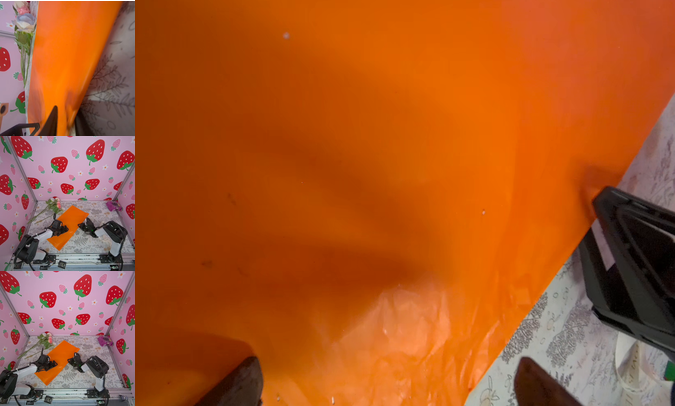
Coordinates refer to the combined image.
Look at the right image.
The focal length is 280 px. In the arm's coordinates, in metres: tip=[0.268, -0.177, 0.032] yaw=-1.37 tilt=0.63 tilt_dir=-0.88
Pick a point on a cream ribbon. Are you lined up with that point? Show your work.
Cream ribbon: at (628, 365)
Spot straight below the gripper: (352, 333)
Offset right in the picture ≈ 0.387 m
Offset up in the picture ≈ -0.180 m
Picture right, in the arm's axes = (cos(yaw), sin(yaw)) = (cos(-1.37), sin(-1.37)) = (0.199, -0.980)
Picture up, in the arm's axes = (-sin(yaw), cos(yaw)) = (0.980, 0.199)
Move = offset right * picture right + offset up * picture up = 0.387 * (0.199, -0.980) + (-0.180) * (0.980, 0.199) = (-0.099, -0.415) m
New position = tip + move = (0.268, -0.177) + (-0.099, -0.415) = (0.169, -0.592) m
Length of the move = sqrt((-0.099)^2 + (-0.415)^2) = 0.427 m
Lined up (within 0.02 m)? 0.427 >= 0.02, so no
